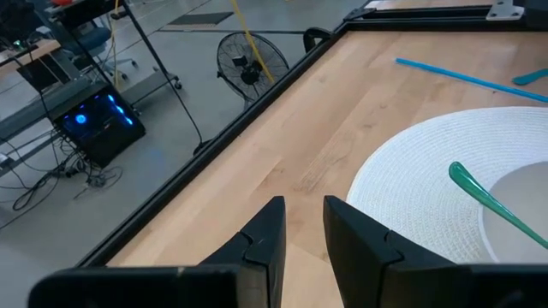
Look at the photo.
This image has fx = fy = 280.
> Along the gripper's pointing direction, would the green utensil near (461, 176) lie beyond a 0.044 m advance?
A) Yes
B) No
A
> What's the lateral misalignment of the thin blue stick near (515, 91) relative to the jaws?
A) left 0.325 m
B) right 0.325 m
B
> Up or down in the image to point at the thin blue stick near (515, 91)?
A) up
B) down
A
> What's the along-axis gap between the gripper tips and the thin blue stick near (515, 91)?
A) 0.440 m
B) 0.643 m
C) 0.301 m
C
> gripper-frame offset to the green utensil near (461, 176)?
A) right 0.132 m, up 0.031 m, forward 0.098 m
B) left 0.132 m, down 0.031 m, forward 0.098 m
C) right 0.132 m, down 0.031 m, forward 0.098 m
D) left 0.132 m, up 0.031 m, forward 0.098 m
C
